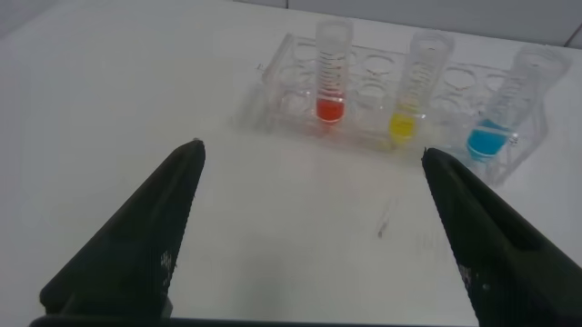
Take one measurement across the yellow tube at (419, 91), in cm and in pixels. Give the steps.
Physical span ≈ 2.9 cm
Edges: (400, 83), (430, 96)
Span in pixels = √((430 - 400)² + (96 - 83)²) = 33 px
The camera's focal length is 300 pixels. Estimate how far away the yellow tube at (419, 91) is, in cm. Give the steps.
Depth = focal length × physical span / span in pixels = 300 × 2.9 / 33 = 26.4 cm
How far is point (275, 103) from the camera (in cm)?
36.3
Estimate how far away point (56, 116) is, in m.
0.368
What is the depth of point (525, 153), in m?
0.301
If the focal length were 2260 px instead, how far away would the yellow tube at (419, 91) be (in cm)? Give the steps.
Depth = focal length × physical span / span in pixels = 2260 × 2.9 / 33 = 198.6 cm
